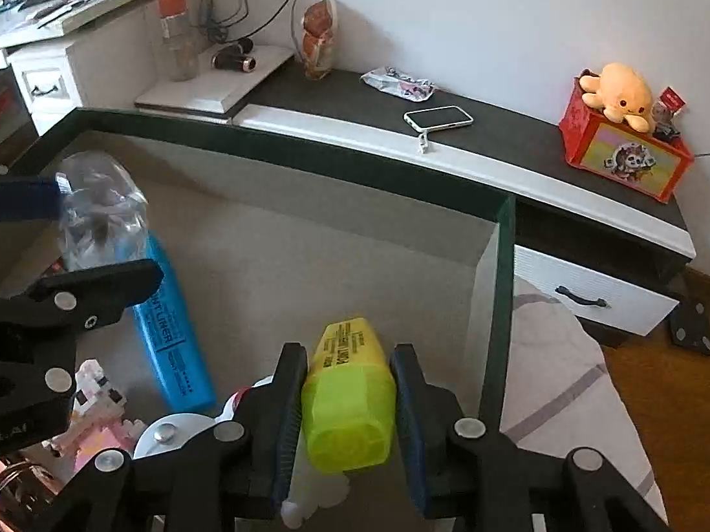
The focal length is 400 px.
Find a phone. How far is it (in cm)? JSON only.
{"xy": [426, 121], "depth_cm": 86.8}
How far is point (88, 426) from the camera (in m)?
0.12
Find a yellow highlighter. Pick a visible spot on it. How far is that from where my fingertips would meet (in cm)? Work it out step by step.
Where the fingertips would meet: at (348, 365), depth ≈ 12.9 cm
Yellow highlighter: at (347, 390), depth ≈ 9.2 cm
Forward = object depth - fingertip depth = 9.2 - 12.9 = -3.7 cm
Right of the fingertips ≈ -0.1 cm
Down from the fingertips ≈ -0.4 cm
Total distance = √(forward² + right² + down²) = √((-3.7)² + (-0.1)² + (-0.4)²) = 3.7 cm
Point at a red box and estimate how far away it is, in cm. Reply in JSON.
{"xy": [606, 147], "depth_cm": 75.2}
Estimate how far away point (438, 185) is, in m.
0.18
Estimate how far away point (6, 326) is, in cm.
7.1
